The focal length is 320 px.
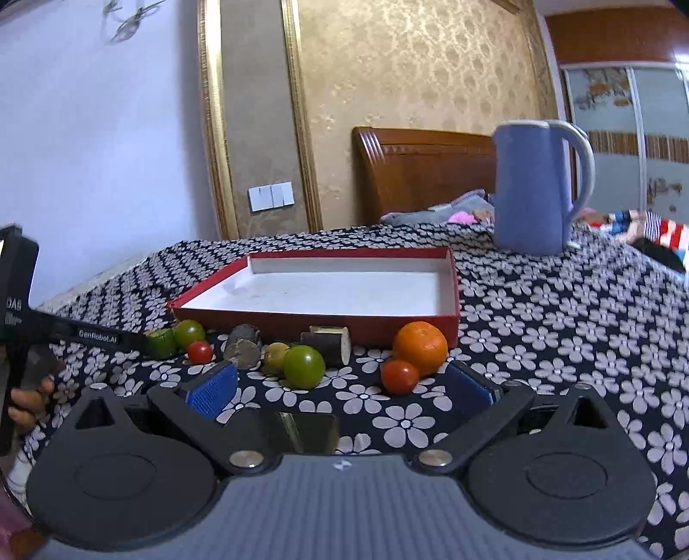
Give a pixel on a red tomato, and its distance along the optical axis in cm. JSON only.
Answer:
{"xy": [399, 376], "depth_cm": 21.3}

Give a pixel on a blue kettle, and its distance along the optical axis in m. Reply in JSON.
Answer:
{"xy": [532, 190], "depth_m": 0.446}

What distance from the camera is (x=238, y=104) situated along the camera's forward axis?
1023 millimetres

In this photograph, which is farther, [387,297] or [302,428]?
[387,297]

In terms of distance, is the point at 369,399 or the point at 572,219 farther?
the point at 572,219

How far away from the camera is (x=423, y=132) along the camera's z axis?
145.7 cm

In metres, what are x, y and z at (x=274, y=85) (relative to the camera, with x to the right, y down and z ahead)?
(-0.261, -0.793, 1.063)

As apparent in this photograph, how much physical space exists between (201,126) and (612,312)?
128.4 cm

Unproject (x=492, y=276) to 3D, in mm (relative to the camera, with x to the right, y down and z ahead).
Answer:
(198, -15, 390)

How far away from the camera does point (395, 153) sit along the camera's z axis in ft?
4.455

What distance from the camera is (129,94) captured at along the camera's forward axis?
84.6 centimetres

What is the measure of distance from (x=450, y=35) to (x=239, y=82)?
4.524ft

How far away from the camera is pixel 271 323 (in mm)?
298

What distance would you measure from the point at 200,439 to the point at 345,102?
4.845 ft

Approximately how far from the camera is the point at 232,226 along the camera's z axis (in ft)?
3.661

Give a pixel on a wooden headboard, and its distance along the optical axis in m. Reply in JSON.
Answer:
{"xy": [422, 172], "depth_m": 1.433}

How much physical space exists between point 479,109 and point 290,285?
1.918 metres

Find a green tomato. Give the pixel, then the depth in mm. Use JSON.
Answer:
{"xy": [304, 367], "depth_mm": 232}

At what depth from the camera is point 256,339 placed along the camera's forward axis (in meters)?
0.284

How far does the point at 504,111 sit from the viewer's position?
1.802 metres

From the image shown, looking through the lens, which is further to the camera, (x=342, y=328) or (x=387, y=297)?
(x=387, y=297)
